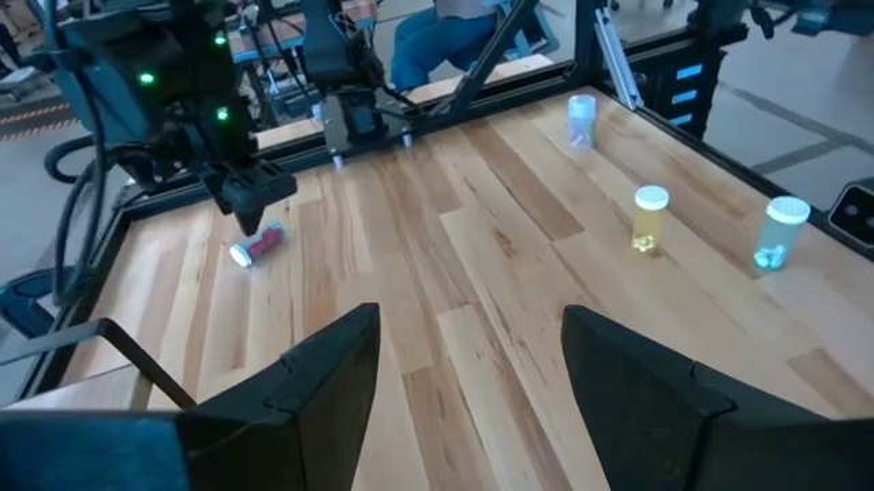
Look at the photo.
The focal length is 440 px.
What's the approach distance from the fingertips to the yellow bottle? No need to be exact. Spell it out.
two hundred eighty-four millimetres
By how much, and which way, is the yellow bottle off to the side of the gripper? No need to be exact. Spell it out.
right: one hundred seventy-seven millimetres
